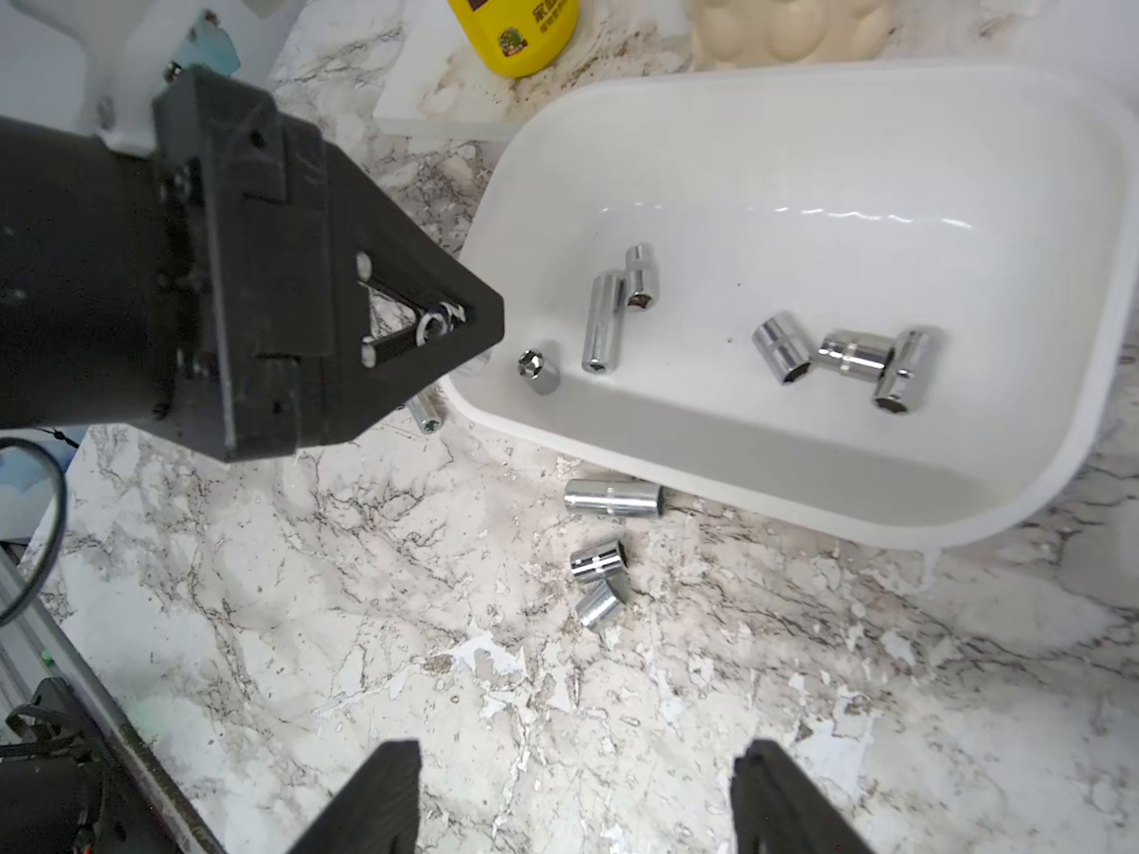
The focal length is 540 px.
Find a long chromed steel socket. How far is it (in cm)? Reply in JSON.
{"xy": [630, 499], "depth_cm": 25.3}
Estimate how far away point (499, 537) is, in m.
0.293
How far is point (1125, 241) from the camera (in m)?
0.156
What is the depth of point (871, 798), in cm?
20.1
